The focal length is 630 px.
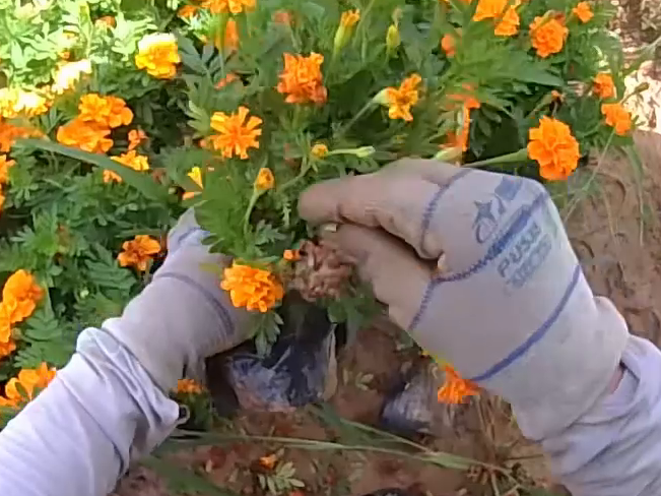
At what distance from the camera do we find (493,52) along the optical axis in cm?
49.3

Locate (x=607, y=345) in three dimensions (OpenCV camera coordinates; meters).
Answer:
(0.105, 0.033, 0.219)

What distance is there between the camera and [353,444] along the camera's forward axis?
0.648m

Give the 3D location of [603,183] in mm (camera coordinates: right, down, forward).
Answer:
(372, -101, 804)

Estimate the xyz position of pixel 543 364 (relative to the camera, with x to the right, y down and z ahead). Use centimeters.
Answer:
(7.6, 3.9, 21.2)

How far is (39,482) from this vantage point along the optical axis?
0.888 ft

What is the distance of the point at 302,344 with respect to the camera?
1.199 feet

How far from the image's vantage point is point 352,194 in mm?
233

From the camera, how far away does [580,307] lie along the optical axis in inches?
8.88

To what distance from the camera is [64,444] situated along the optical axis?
0.280 m

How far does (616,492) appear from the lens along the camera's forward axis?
0.224m

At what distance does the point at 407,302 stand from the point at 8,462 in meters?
0.211

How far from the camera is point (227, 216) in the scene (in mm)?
287
